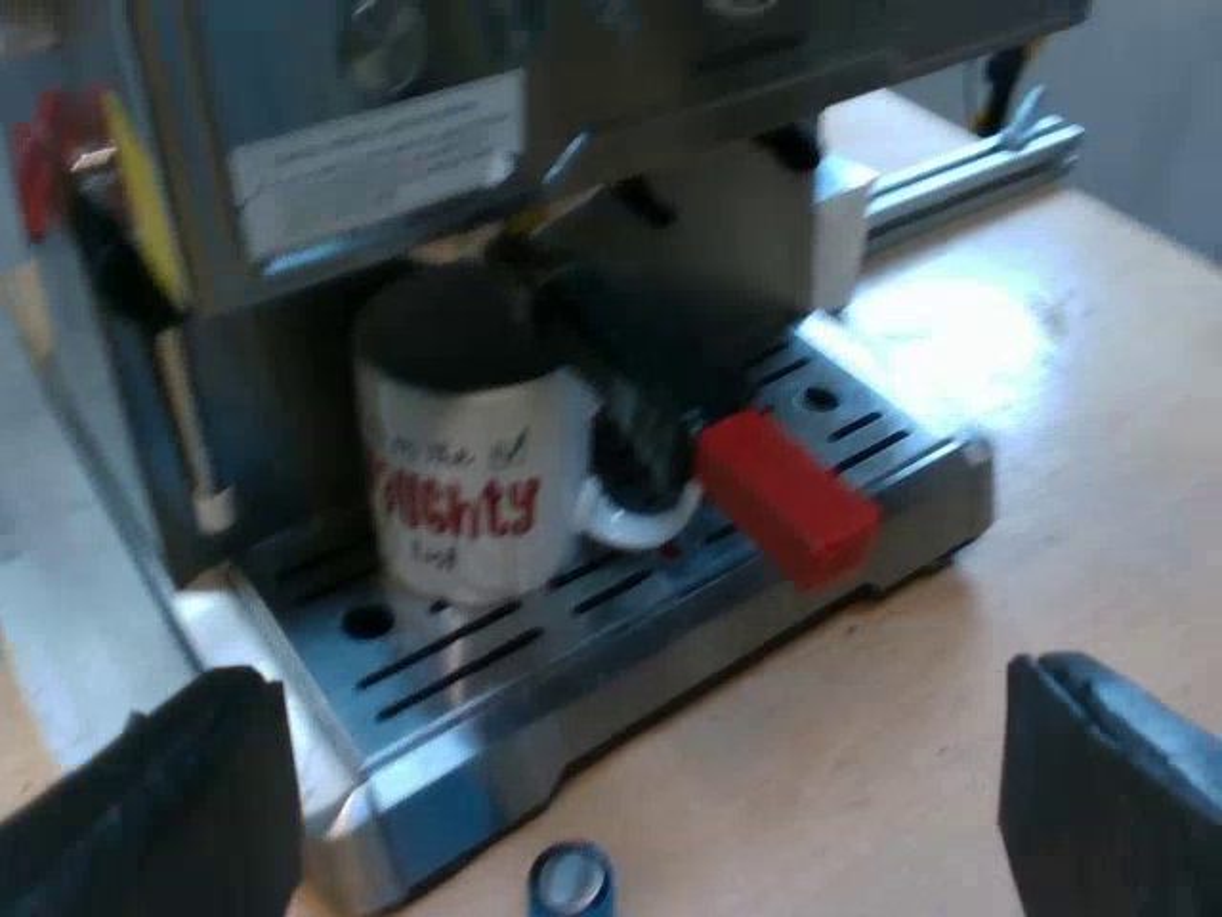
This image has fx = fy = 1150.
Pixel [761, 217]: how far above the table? around 116 mm
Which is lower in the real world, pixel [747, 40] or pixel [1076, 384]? pixel [1076, 384]
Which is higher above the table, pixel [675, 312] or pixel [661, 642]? pixel [675, 312]
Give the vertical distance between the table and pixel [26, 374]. around 47 mm
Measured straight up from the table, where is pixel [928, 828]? around 0 mm
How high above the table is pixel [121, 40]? around 284 mm
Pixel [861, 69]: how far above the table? around 238 mm
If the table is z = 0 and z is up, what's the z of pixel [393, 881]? around 23 mm
